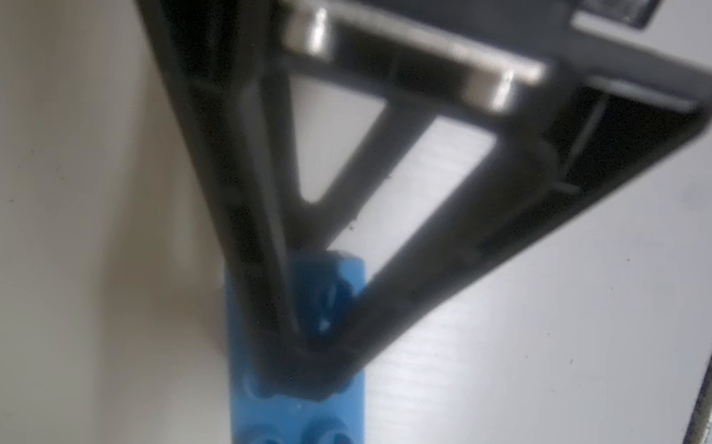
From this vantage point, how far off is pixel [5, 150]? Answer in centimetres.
Somewhere near 14.8 cm.
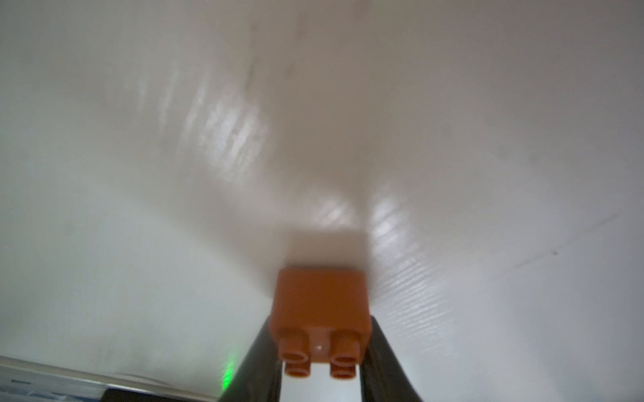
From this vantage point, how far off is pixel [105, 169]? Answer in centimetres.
Somewhere near 6.2 cm.
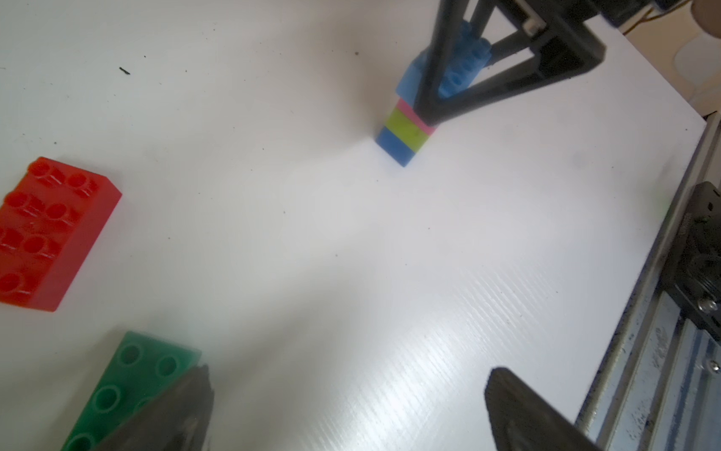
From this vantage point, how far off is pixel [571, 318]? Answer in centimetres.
Somewhere near 23.6 cm.
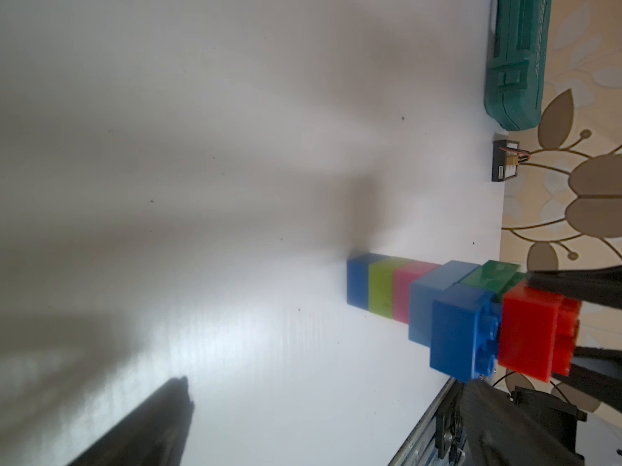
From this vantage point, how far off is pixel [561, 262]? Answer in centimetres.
Somewhere near 56.2 cm.
